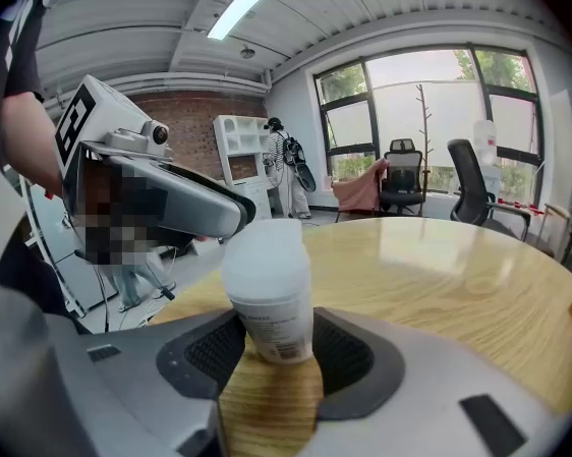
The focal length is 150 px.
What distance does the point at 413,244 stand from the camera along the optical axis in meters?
0.19

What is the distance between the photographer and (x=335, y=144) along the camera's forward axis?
2.60m

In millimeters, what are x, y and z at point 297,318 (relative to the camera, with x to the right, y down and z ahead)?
(6, 42, 65)

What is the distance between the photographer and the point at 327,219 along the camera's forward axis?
2.46 meters

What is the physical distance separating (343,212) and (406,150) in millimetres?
1357

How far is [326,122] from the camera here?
2497mm

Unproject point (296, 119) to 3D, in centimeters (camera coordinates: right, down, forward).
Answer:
(21.8, -205.7, 255.9)

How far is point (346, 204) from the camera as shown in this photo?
75.52 inches

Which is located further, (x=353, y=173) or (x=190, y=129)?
(x=353, y=173)

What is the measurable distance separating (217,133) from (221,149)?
27.6cm

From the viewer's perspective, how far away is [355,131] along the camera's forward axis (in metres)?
2.25

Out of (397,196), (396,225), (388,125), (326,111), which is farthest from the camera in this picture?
(326,111)

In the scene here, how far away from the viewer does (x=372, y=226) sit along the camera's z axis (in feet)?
0.87

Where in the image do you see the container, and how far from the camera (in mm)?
(269, 284), 60 mm

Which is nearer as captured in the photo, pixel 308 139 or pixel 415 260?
pixel 415 260

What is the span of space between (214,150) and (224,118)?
55.8 centimetres

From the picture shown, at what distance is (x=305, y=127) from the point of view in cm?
251.8

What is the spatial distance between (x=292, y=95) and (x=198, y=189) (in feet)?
11.11
